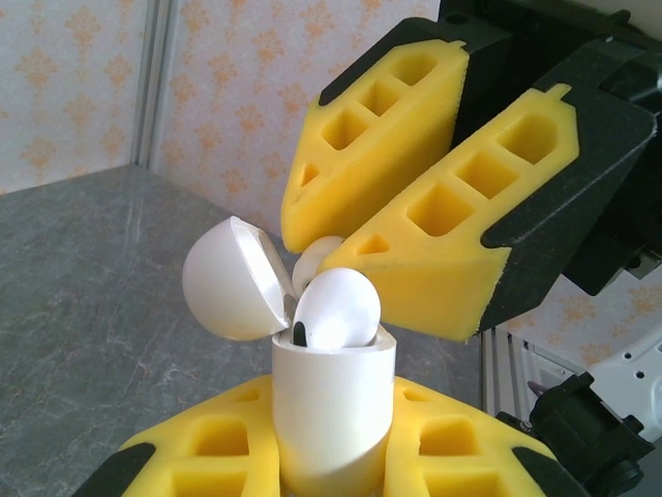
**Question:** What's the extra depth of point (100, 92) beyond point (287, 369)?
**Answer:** Point (100, 92) sits 0.61 metres further back.

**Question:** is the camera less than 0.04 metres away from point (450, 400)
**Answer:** nope

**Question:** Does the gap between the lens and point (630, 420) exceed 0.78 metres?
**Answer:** nope

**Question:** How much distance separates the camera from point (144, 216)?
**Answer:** Looks like 0.63 metres.

